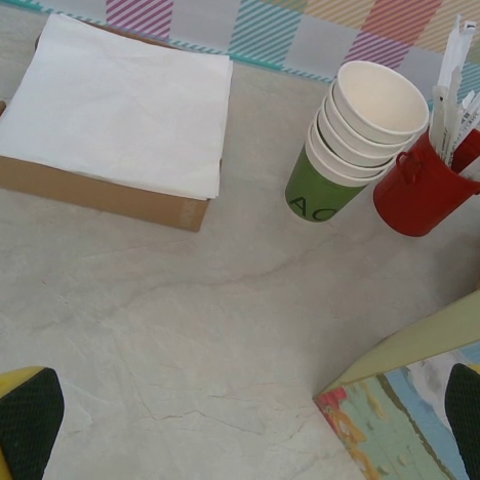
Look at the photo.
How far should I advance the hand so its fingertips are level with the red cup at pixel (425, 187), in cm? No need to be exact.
35 centimetres forward.
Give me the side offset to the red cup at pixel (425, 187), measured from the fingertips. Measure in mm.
Estimate: 193 millimetres right.
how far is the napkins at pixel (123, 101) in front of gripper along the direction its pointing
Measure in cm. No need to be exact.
The napkins at pixel (123, 101) is 36 centimetres ahead.
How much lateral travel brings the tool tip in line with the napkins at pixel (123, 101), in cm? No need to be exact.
13 centimetres left to line up with the napkins at pixel (123, 101).
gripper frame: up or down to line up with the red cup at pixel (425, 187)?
For pointing at the red cup at pixel (425, 187), the required vertical shift in the tool frame is down.
